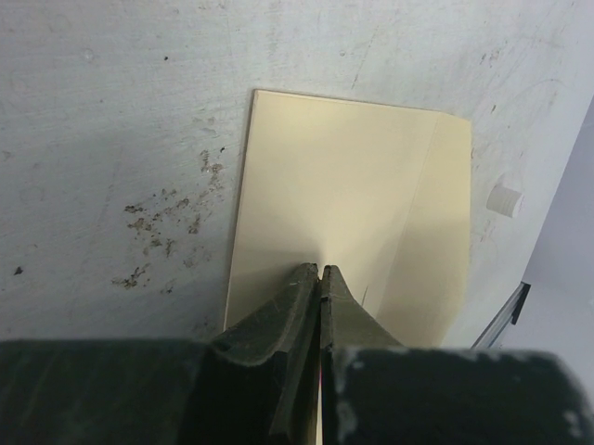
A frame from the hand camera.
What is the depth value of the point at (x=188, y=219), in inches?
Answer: About 4.2 in
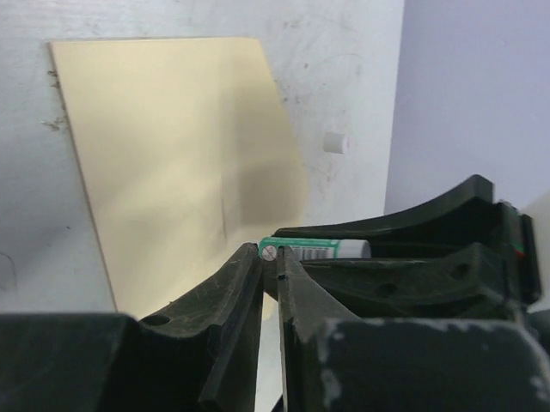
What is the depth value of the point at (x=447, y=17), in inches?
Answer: About 21.8 in
